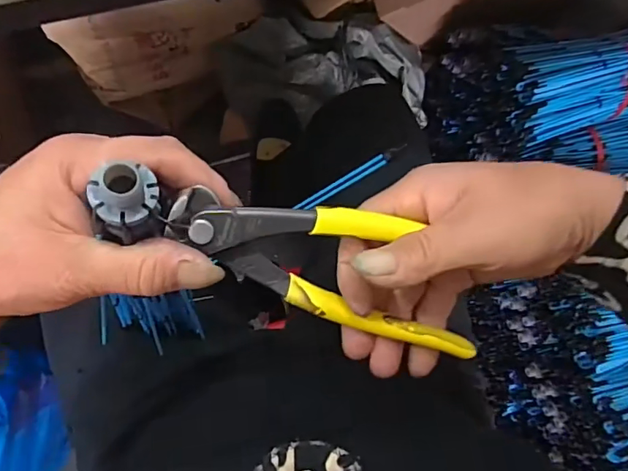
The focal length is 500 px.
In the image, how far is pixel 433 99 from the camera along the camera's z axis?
2.766ft

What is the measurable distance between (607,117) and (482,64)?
0.593 ft

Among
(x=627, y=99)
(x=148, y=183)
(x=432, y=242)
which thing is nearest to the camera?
(x=148, y=183)

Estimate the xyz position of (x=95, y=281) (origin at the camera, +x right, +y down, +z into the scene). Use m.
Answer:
(-0.085, 0.018, 0.195)

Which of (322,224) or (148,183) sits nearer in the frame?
(148,183)

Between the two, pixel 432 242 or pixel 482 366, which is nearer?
pixel 432 242

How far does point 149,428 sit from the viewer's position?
0.406m

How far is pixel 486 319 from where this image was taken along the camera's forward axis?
2.807ft

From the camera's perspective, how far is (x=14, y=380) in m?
0.520

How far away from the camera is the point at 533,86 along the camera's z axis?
58.5cm

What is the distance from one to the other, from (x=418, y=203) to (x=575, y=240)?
2.86 inches

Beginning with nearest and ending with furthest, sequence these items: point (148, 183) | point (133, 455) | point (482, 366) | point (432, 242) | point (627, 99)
point (148, 183) → point (432, 242) → point (133, 455) → point (627, 99) → point (482, 366)

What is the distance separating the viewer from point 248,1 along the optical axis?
0.780 metres

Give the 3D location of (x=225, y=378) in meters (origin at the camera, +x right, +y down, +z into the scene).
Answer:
(-0.076, 0.123, 0.430)

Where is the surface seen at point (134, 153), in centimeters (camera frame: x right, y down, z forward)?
(-7.3, -3.3, 20.4)

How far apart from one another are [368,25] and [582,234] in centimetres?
69.7

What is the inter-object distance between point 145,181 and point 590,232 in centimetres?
19.0

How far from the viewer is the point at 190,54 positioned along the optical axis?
0.844 m

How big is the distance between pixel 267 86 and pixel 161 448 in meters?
0.649

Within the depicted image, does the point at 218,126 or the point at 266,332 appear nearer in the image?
the point at 266,332

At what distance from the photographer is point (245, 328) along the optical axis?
440 mm

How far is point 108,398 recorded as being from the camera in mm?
415

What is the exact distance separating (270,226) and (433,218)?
74mm
